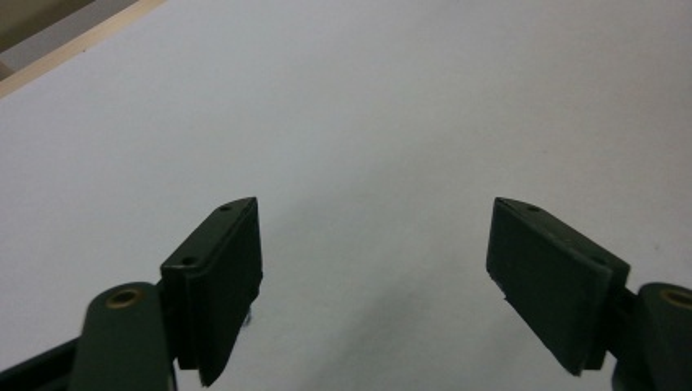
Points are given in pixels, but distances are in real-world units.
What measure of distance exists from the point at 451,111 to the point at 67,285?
225mm

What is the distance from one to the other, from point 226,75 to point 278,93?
0.053 meters

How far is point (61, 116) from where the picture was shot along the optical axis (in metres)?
0.274

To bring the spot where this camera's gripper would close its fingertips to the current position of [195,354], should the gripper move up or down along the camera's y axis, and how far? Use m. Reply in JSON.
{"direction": "down", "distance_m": 0.025}

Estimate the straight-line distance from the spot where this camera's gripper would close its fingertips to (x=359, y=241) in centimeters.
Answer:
5.3

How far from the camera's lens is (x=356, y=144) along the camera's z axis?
196 millimetres

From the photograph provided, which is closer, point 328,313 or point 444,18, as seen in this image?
point 328,313

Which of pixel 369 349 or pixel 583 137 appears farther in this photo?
pixel 583 137

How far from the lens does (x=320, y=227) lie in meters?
0.173

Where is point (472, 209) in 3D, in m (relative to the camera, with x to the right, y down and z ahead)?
(0.057, 0.006, 0.161)

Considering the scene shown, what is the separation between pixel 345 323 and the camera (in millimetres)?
146

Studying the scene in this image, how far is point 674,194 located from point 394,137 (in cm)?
12.4

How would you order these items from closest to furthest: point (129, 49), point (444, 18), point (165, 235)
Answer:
1. point (165, 235)
2. point (444, 18)
3. point (129, 49)

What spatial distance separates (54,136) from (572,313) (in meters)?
0.331

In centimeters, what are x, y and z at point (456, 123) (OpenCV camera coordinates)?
(5.9, -3.9, 19.0)

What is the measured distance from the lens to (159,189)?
0.209 metres

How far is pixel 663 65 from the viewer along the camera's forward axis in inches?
7.08

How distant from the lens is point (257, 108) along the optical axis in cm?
23.0

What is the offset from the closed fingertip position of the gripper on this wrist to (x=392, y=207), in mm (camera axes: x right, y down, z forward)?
(13, -2, 57)

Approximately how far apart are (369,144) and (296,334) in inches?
4.09

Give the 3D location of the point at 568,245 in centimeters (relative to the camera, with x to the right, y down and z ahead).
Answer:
(4.6, 1.0, 7.3)

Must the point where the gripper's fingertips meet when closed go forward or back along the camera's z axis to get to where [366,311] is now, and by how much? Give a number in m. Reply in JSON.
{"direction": "forward", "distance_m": 0.033}

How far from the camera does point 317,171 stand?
192mm

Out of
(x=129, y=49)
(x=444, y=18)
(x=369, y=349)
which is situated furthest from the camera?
(x=129, y=49)

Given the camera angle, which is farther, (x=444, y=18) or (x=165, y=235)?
(x=444, y=18)

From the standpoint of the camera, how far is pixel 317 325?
0.148 metres

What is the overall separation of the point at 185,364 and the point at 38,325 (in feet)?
0.527
